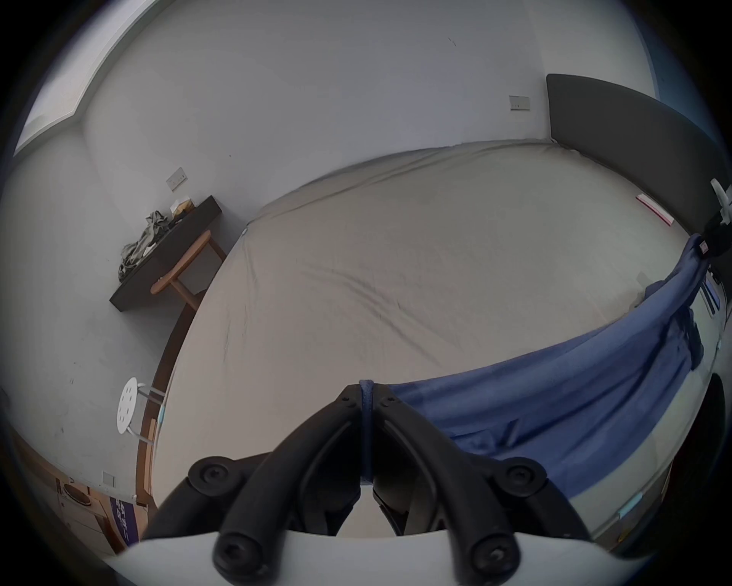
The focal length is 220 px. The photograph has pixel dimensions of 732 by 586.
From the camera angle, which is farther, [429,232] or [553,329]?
[429,232]

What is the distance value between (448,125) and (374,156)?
46.7 cm

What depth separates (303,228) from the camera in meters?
0.715

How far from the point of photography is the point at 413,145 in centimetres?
100.7

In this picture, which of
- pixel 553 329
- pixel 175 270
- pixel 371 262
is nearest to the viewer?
pixel 553 329

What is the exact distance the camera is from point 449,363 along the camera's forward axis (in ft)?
0.912

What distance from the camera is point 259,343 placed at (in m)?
0.410

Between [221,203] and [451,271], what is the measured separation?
1423 mm

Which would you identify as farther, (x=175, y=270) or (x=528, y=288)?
(x=175, y=270)

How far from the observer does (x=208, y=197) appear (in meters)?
1.051

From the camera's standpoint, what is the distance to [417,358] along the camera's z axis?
0.298 metres

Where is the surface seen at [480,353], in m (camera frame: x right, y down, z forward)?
(0.160, 0.083, 0.271)

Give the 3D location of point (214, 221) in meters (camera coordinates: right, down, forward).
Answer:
(-1.039, -0.499, 1.191)

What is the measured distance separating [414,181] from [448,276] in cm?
51.5

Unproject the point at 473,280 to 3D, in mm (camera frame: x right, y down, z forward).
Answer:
(191, -24, 357)

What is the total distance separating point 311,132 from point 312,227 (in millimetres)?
675

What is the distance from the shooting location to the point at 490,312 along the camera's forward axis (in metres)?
0.306

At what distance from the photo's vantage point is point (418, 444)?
0.197 ft

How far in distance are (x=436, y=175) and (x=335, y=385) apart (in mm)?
783

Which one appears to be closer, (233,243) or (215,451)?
(215,451)

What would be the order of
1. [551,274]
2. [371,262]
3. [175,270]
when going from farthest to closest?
[175,270]
[371,262]
[551,274]

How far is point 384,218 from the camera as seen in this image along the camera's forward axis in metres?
0.589

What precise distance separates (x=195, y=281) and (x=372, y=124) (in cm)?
184.1
